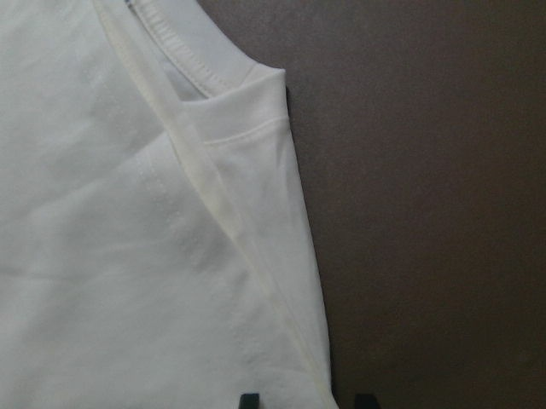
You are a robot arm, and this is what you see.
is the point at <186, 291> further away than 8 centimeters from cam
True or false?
True
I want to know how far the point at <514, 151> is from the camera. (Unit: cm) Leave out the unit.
16.4
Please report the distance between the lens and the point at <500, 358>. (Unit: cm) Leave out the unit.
15.0
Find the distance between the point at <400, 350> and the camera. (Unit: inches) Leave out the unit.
6.1
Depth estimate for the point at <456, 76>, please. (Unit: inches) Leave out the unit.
6.8
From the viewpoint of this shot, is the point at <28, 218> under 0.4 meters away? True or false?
True
